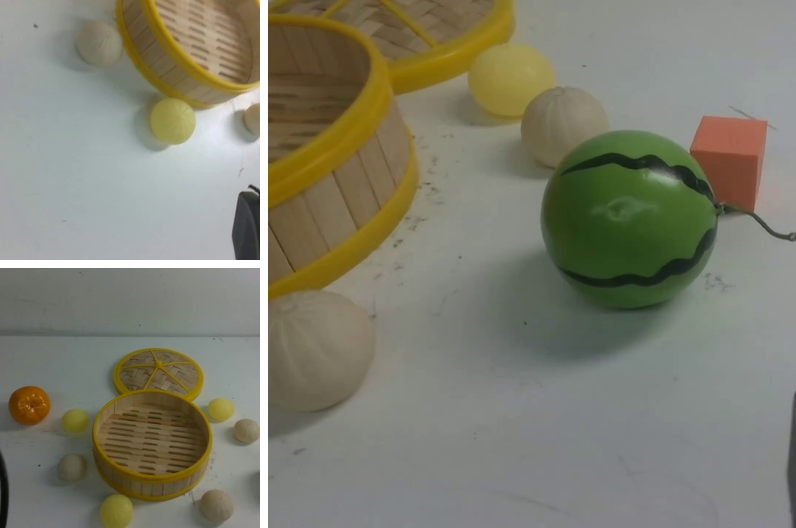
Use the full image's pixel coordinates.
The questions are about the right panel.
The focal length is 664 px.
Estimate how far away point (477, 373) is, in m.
0.278
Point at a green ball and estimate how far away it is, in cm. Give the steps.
Pixel: (629, 219)
Opposite edges: (572, 149), (686, 286)
Size in pixels = √((686 - 572)² + (286 - 149)²) = 178 px
Real size ≈ 7.2 cm
Distance from the camera = focal length · real size / size in pixels = 664 · 7.2 / 178 = 26.9 cm
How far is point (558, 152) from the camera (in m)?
0.365
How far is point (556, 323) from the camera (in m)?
0.295
